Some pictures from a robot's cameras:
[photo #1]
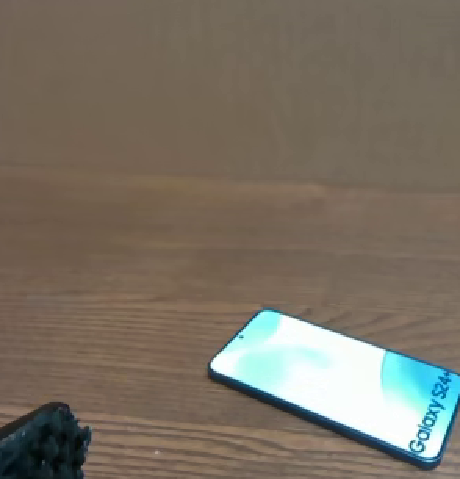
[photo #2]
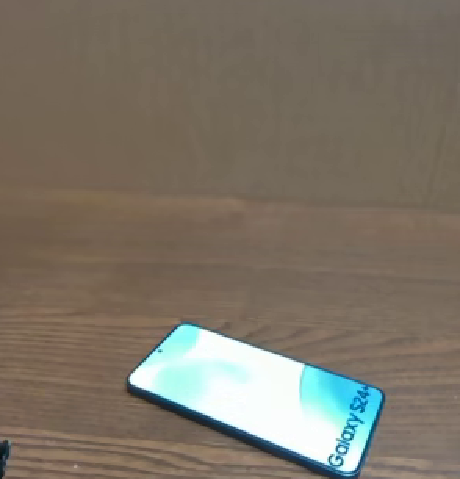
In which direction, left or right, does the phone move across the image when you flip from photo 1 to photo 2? Left
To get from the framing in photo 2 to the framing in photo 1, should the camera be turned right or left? Left
